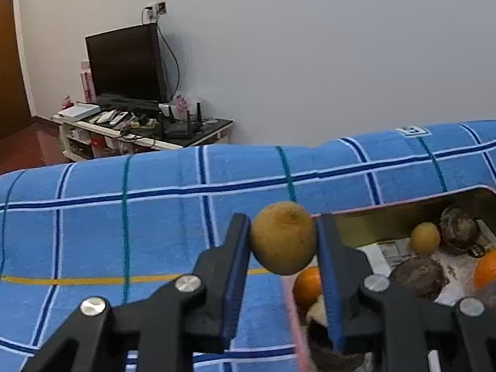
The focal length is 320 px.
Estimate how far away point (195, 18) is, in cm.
149.2
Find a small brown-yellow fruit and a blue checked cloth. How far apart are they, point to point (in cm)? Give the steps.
Small brown-yellow fruit: at (284, 244), depth ≈ 10.5 cm
Blue checked cloth: at (108, 228), depth ≈ 25.2 cm
Offset across the image ≈ 16.5 cm
Depth offset = 25.2 − 10.5 = 14.7 cm
Straight-line distance = √(offset across the image² + depth offset²) = √(16.5² + 14.7²) = 22.1 cm
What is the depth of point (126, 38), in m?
1.578
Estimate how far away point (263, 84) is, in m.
1.447
